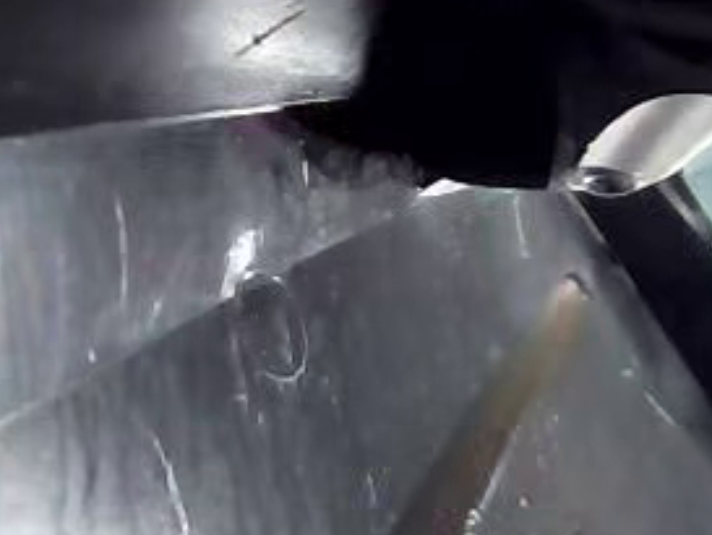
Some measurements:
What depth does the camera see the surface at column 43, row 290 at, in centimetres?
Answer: 10.3 cm
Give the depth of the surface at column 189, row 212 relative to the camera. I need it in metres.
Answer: 0.123 m
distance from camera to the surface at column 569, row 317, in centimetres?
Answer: 22.9 cm
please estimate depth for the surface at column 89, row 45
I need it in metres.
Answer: 0.105 m
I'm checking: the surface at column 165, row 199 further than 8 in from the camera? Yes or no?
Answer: no
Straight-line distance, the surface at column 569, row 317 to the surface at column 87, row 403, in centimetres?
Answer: 15.9 cm
